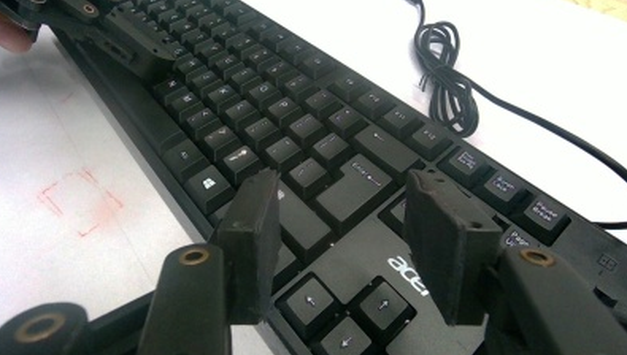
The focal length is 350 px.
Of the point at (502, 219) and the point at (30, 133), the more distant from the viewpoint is the point at (30, 133).
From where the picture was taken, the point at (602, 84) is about 0.235m away.
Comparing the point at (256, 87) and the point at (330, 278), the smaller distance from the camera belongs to the point at (330, 278).
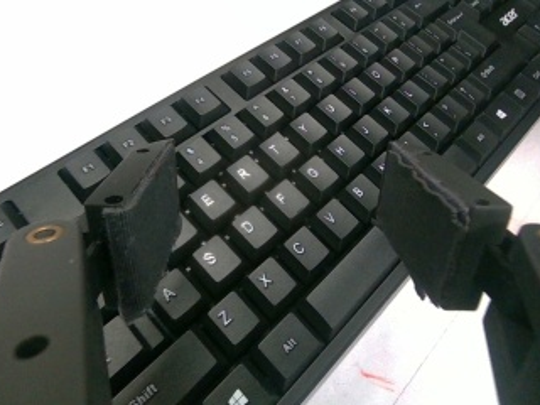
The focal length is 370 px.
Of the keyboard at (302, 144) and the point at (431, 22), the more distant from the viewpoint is the point at (431, 22).
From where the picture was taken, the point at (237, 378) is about 0.116m away.
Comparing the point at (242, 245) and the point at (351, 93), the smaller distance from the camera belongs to the point at (242, 245).
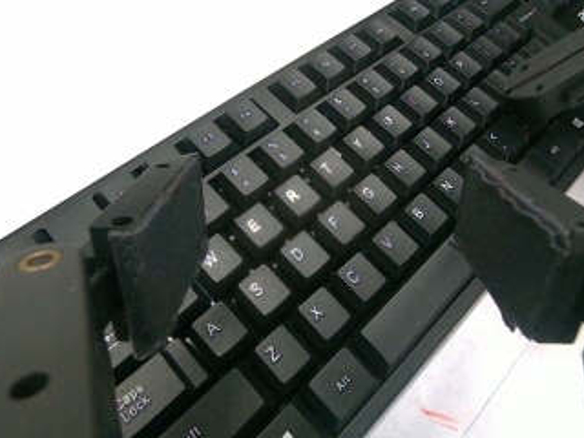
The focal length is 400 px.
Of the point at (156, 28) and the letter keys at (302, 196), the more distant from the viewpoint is the point at (156, 28).
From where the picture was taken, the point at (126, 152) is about 0.175m away.
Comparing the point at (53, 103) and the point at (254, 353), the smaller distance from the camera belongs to the point at (254, 353).
